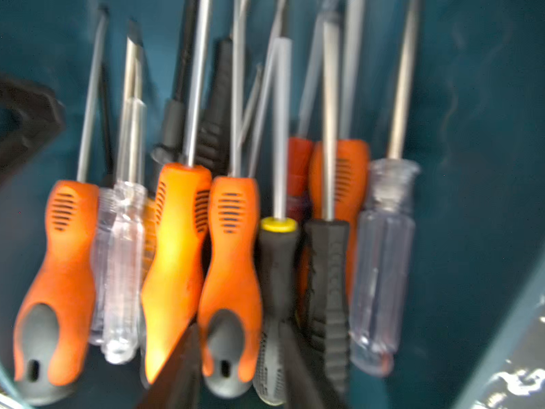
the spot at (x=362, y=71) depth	10.0 centimetres.
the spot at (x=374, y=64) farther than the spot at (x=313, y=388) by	3.6 centimetres.
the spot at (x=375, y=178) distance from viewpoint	8.8 centimetres.
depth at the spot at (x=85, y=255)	8.6 centimetres.
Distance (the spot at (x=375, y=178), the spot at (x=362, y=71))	4.4 centimetres.
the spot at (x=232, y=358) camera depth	7.1 centimetres.
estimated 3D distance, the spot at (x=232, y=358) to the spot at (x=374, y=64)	11.5 centimetres.
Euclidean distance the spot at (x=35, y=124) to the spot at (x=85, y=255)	4.9 centimetres.
